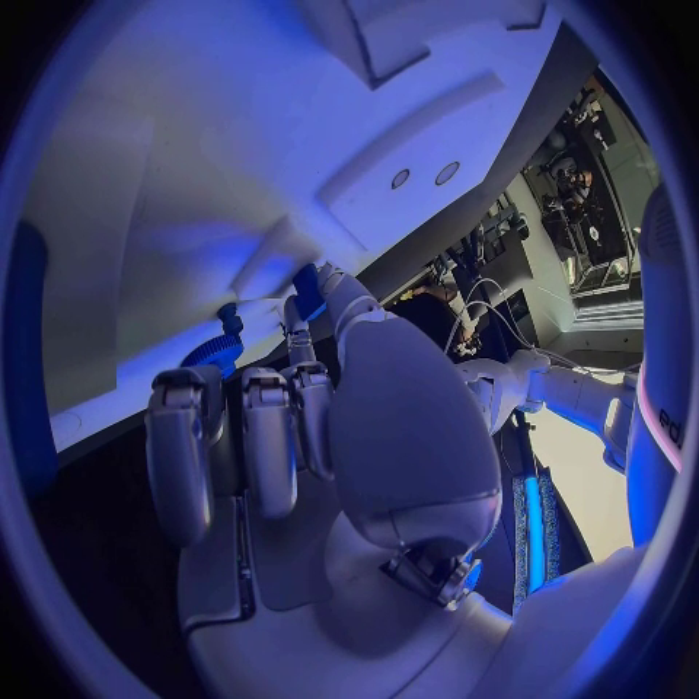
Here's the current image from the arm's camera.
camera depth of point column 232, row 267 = 88 mm
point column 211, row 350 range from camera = 135 mm
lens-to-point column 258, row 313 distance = 161 mm
